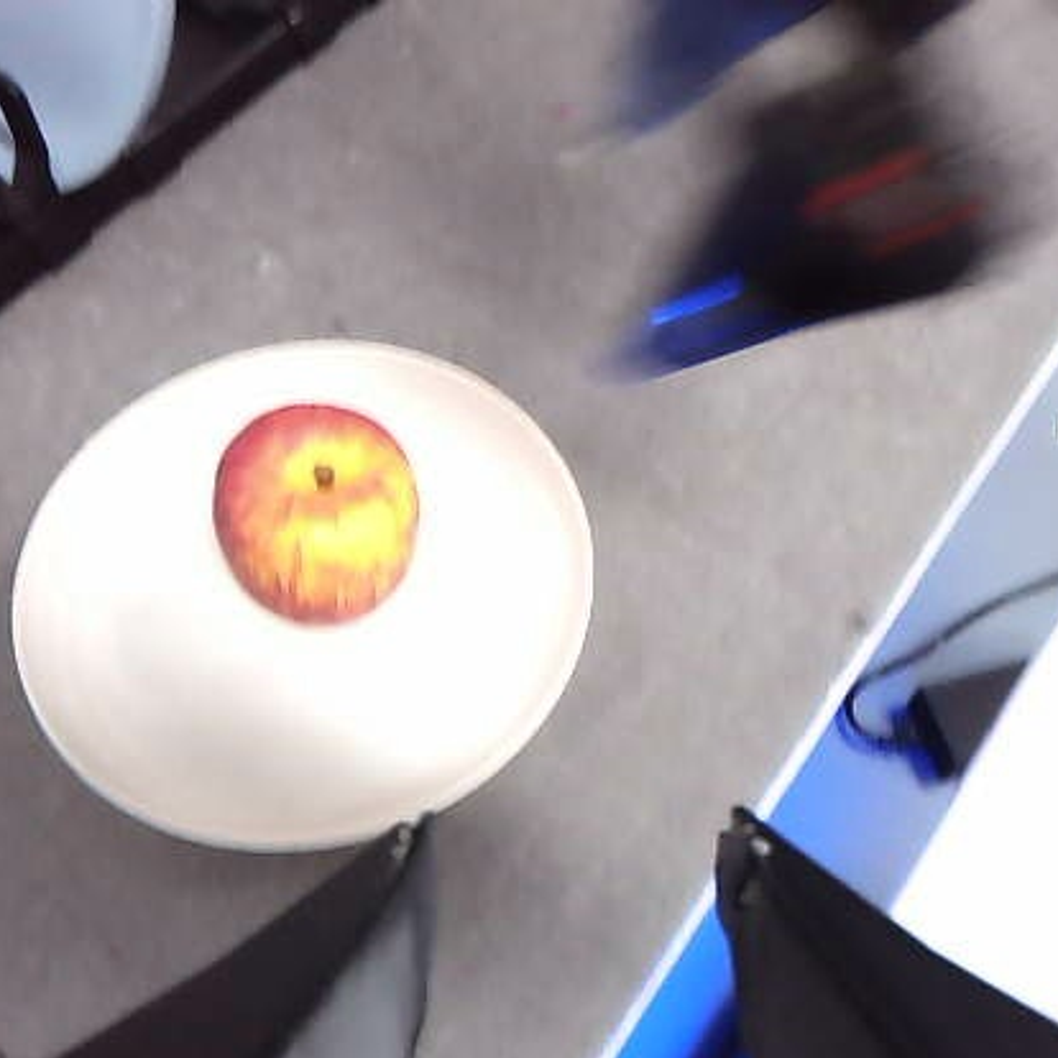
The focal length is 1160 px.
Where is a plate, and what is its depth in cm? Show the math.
Position in the image: (238, 727)
Endpoints: (14, 596), (591, 596)
Span in the image = 591 - 14 = 577 px
Real span ~ 20.0 cm
Distance = focal length * real span / span in the image = 1160 * 20.0 / 577 = 40.2 cm
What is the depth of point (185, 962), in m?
0.374
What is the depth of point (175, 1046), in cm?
8.2
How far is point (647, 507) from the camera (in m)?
0.454
